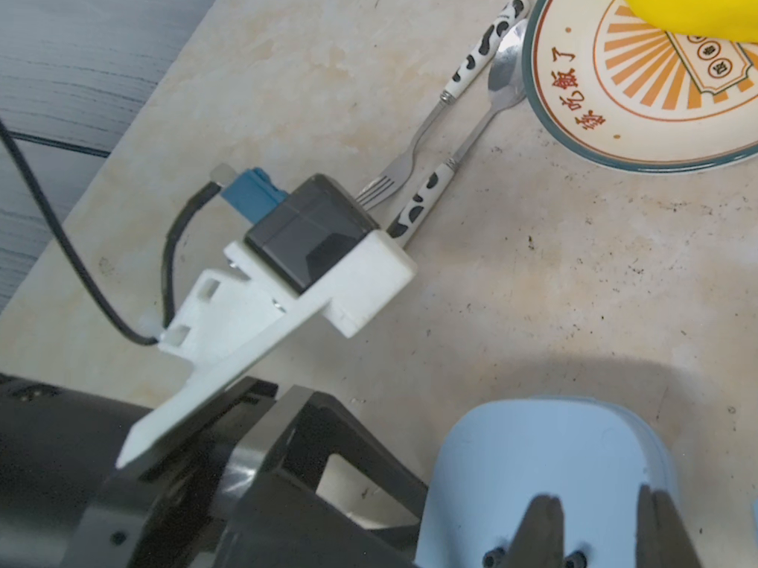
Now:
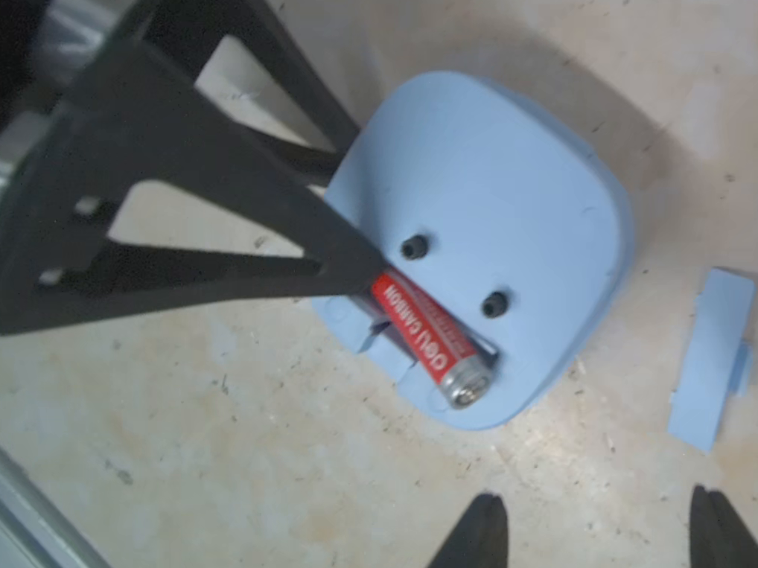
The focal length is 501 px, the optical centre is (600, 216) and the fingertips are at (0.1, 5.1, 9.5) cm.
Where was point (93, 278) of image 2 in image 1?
out of view
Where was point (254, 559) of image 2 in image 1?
out of view
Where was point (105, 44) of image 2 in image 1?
[256, 475]
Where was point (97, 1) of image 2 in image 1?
[254, 448]
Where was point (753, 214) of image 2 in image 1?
out of view
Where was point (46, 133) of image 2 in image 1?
[214, 557]
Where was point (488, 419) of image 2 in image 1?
out of view
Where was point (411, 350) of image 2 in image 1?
out of view
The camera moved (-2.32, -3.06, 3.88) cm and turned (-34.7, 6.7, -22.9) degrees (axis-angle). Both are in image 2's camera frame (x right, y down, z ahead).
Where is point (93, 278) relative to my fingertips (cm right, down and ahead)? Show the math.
Same point in image 1: out of view, so can't triangulate
Depth ≈ 11.2 cm
Right of the camera = (x - centre x) × depth / focal length = (93 - 600) × 11.2 / 501 = -11.3 cm
Down from the camera = (y - centre y) × depth / focal length = (278 - 216) × 11.2 / 501 = 1.4 cm
From the fingertips = (right, down, depth) - fingertips = (-11.3, 1.4, 11.2) - (0.1, 5.1, 9.5) = (-11.4, -3.7, 1.7) cm
If I closed now, would that point be between the fingertips? no
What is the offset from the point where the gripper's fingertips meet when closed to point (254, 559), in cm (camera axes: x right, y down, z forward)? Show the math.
Same point in image 1: out of view, so can't triangulate
Depth ≈ 20.5 cm
Right of the camera ≈ -14.2 cm
Down from the camera ≈ 13.1 cm
From the fingertips = (right, down, depth) - fingertips = (-14.2, 13.1, 20.5) - (0.1, 5.1, 9.5) = (-14.3, 8.0, 11.0) cm
If I closed now, would that point be between the fingertips? no
